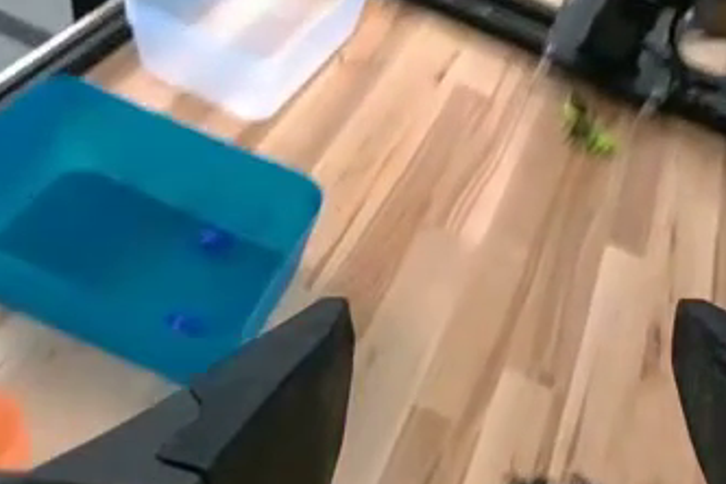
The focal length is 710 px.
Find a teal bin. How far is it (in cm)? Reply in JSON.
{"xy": [105, 219], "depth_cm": 43.6}
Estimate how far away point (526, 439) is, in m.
0.414
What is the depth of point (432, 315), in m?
0.457
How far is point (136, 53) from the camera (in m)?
0.544
